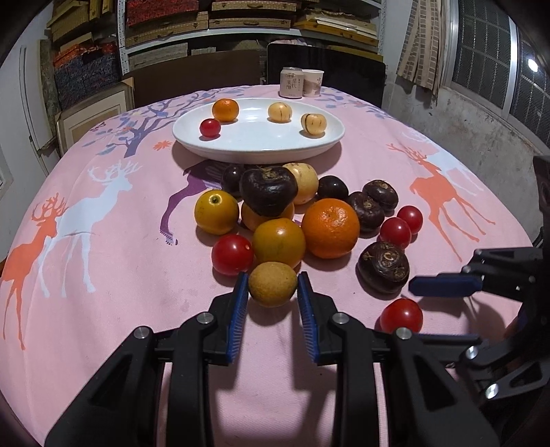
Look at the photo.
- Which of the red tomato near x=232, y=252 or the paper cup would a wiper moving upward from the image's bottom border reach sooner?
= the red tomato
- Would a camera move just long enough to touch the tan fruit near x=272, y=283 be too short to touch the paper cup?
= yes
- Judging sizes from this photo as if everything were the same distance away, would you underestimate or overestimate the size of the paper cup relative to the tan fruit near x=272, y=283?
= underestimate
